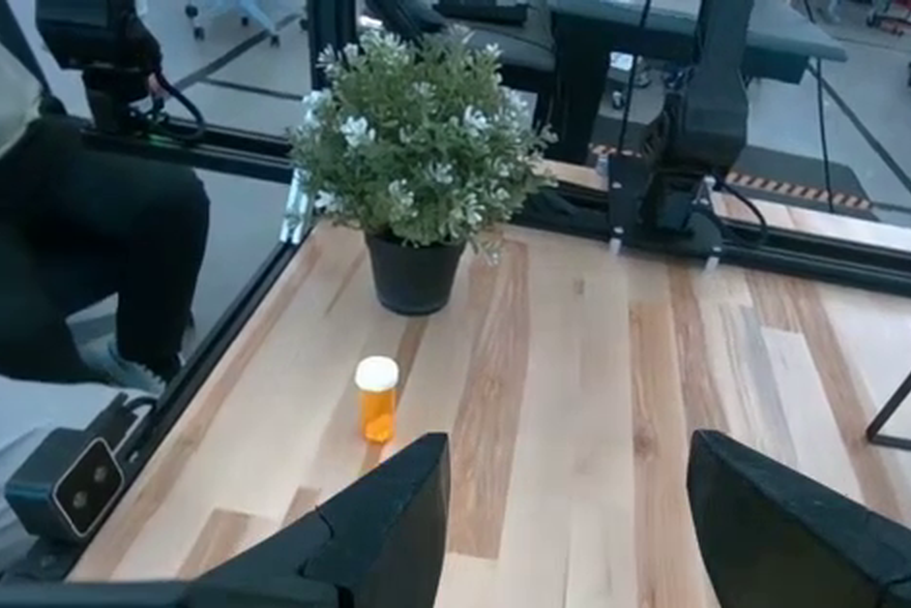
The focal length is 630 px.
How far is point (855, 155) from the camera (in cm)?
355.6
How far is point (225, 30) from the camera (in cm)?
356.6
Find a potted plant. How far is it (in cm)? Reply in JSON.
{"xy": [416, 142], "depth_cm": 42.7}
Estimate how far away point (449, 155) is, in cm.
43.8
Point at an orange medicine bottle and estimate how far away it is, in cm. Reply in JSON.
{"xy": [378, 370], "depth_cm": 40.8}
